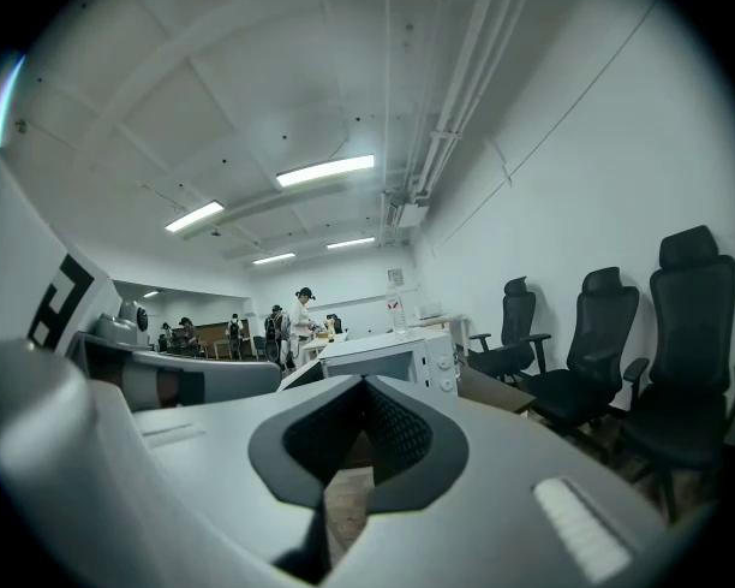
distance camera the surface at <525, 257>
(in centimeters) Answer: 148.8cm
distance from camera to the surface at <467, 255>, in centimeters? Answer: 261.3cm
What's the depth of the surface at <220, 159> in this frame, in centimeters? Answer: 189.3cm
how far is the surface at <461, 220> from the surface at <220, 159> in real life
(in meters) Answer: 3.871m
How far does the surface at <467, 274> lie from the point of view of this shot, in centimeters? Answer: 270.4cm
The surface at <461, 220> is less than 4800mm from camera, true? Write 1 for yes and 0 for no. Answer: 1
